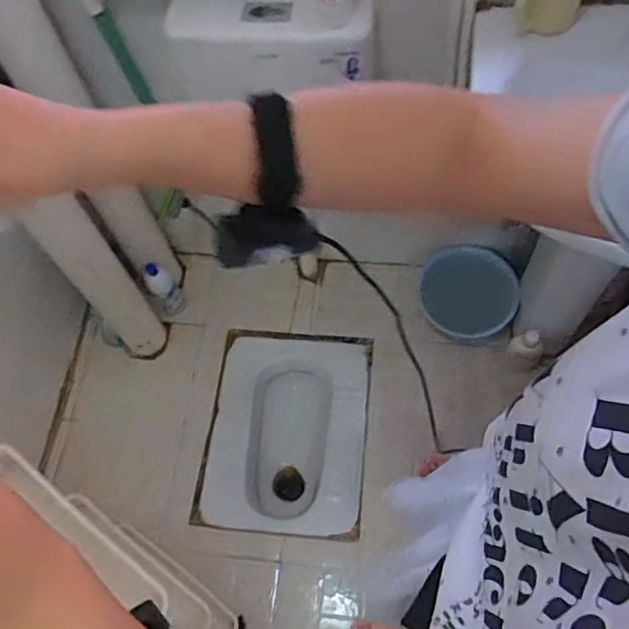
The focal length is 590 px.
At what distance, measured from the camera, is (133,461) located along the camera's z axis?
1411mm

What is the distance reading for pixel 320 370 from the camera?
1594mm

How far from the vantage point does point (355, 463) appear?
145.9cm

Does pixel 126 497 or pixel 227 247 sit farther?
pixel 126 497

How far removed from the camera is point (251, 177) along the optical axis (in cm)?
36.2

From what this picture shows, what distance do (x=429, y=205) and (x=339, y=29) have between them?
0.662 meters

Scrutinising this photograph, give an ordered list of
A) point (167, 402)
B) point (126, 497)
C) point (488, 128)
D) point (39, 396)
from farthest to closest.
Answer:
1. point (167, 402)
2. point (126, 497)
3. point (39, 396)
4. point (488, 128)

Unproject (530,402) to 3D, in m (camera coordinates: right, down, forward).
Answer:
(0.132, 0.055, 0.357)

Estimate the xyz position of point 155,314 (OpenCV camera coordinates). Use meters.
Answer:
(-0.417, 0.004, 1.546)

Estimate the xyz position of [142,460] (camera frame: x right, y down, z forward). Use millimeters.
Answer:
(-421, 359, 1419)

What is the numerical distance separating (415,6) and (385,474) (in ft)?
3.231

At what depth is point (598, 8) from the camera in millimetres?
953

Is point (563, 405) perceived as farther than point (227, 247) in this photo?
No

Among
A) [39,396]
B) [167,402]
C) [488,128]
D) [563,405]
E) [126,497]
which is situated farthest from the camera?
[167,402]

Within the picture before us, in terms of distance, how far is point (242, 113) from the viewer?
35.3 centimetres

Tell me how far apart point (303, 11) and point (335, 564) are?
1130mm

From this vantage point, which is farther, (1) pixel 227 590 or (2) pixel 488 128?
(1) pixel 227 590

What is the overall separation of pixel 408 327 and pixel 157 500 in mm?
766

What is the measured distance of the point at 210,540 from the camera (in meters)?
1.374

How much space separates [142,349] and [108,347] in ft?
0.293

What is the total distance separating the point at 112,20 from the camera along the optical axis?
1054mm

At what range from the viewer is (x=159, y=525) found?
1368 mm

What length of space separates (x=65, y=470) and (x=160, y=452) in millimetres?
221
